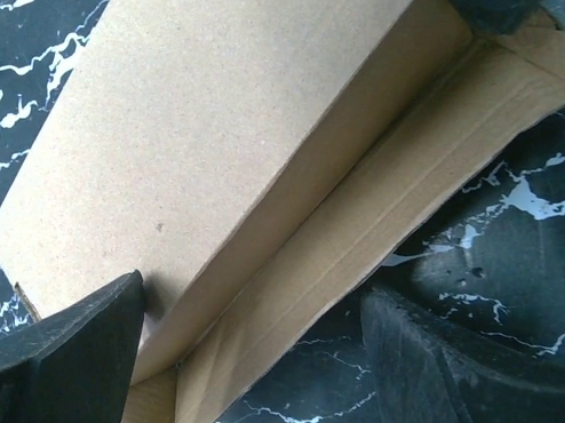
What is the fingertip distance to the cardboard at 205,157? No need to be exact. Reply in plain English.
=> The cardboard at 205,157 sits 5 cm from the gripper's fingertips.
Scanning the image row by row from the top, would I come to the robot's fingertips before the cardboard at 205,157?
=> No.
